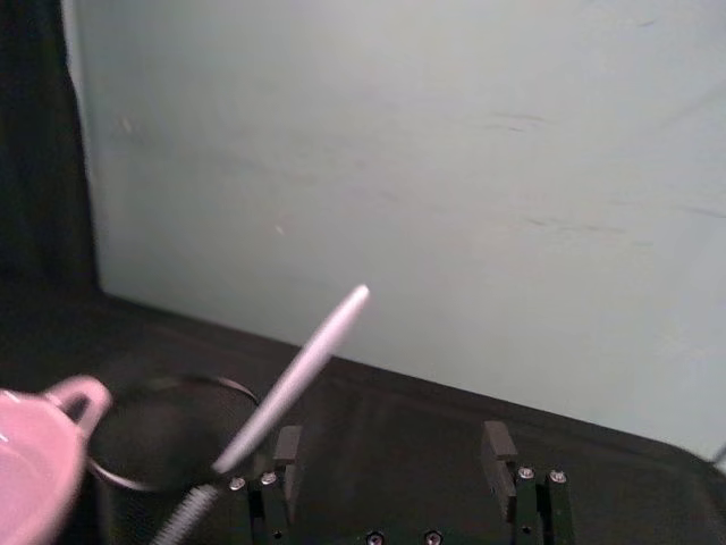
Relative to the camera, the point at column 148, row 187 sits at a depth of 87.0 cm.
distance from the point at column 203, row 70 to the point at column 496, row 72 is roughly 48.7 cm
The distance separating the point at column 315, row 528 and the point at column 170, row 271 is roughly 73.2 cm.
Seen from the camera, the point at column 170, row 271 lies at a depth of 92.0 cm.
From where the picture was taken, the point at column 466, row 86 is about 66.7 cm away.
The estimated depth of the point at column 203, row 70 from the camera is 76.5 cm.
